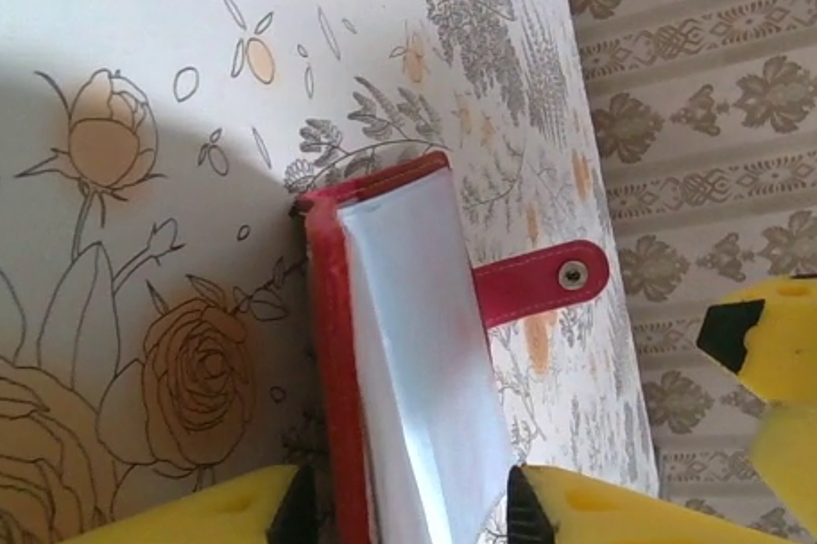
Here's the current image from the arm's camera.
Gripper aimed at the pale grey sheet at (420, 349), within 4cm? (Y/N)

Y.

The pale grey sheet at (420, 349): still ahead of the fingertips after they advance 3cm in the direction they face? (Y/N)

Y.

